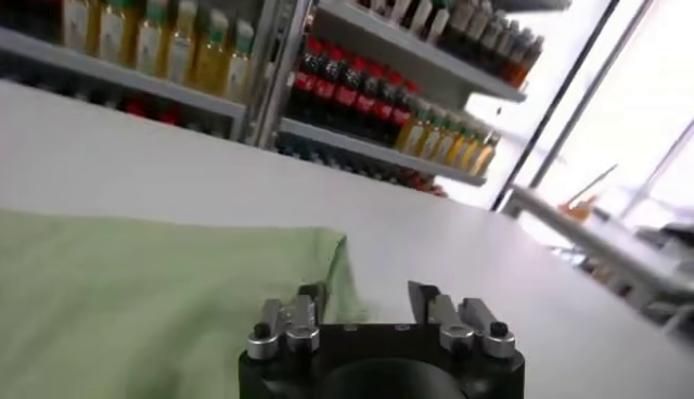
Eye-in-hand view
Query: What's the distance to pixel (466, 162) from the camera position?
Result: about 140.9 centimeters
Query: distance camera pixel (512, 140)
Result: about 228.1 centimeters
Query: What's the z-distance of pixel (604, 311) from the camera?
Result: about 55.5 centimeters
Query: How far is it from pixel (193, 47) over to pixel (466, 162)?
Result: about 102.7 centimeters
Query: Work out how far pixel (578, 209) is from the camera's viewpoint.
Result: about 121.7 centimeters
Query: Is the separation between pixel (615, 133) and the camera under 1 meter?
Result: no
